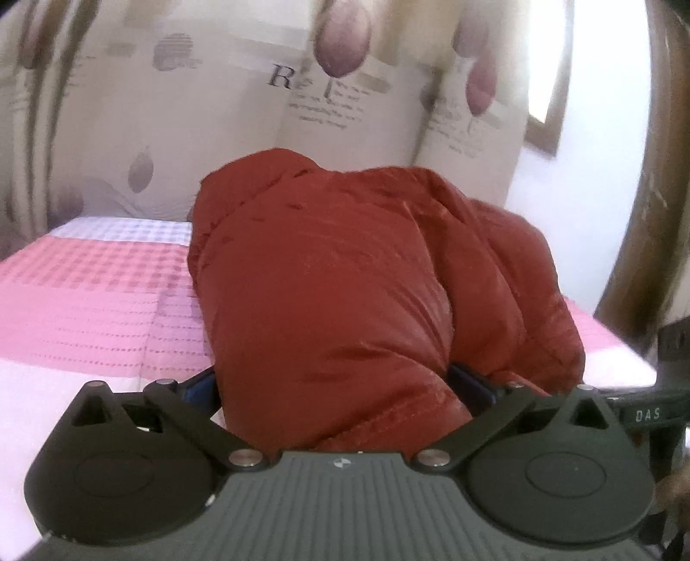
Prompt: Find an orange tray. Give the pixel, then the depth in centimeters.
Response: I can't tell, because I don't see any orange tray.

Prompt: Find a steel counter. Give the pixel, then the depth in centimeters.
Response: I don't see a steel counter.

